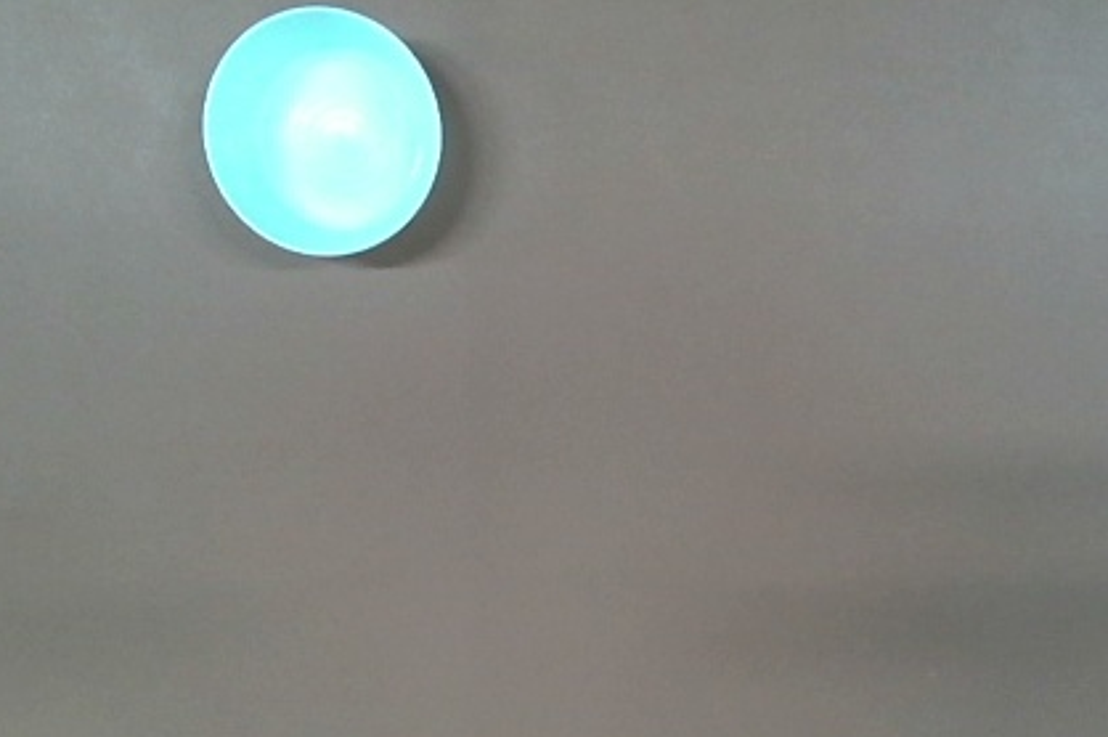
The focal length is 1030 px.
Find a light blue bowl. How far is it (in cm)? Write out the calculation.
Location: (322, 125)
Opposite edges: (235, 43), (409, 217)
Apparent size = sqrt((409 - 235)^2 + (217 - 43)^2) = 246 px
True size: about 12.0 cm
Depth = focal length * true size / apparent size = 1030 * 12.0 / 246 = 50.2 cm
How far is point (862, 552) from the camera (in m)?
0.600
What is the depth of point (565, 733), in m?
0.631
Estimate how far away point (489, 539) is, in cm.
60.3
